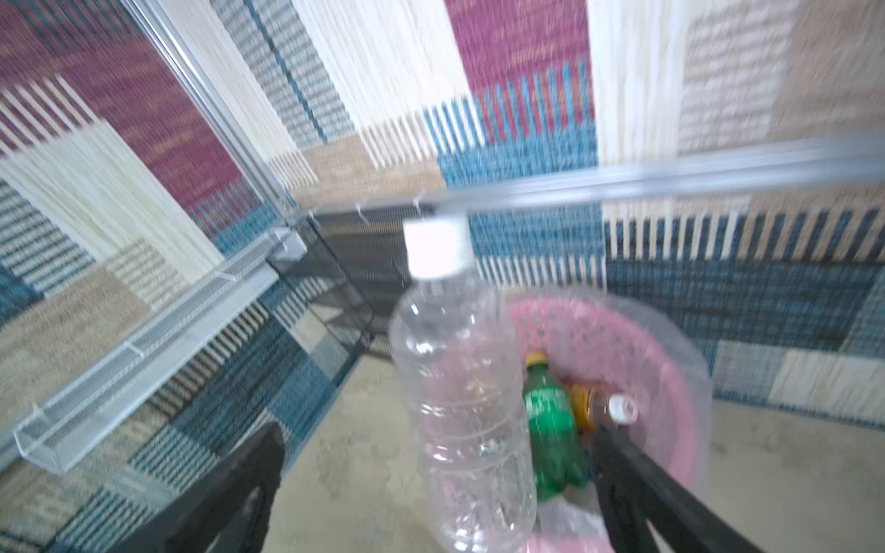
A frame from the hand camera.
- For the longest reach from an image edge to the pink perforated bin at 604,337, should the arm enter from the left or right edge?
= left
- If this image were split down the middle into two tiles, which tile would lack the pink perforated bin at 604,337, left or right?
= left
